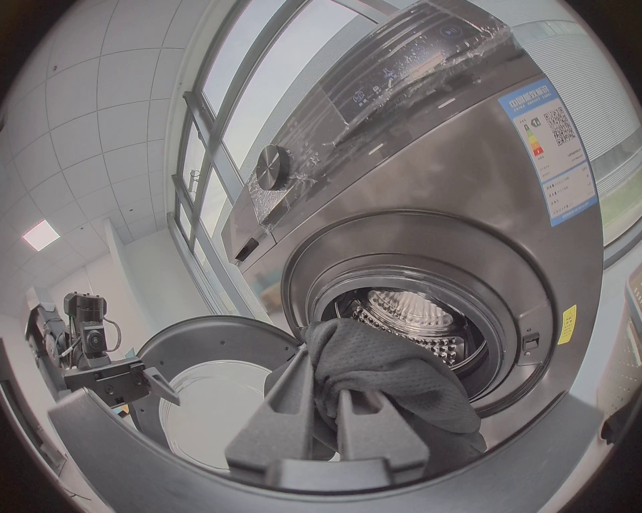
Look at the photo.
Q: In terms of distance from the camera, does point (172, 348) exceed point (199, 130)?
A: No
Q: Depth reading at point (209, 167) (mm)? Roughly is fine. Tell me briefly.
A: The camera is 1578 millimeters from point (209, 167).
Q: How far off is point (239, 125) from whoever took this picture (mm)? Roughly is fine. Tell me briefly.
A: I'd estimate 1146 millimeters.
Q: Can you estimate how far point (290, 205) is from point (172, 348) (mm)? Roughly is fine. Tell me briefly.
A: It comes to 332 millimeters.
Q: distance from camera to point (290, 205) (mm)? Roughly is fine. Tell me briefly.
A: Estimated at 222 millimeters.
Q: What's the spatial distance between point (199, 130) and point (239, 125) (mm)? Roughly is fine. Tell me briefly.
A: approx 541 millimeters
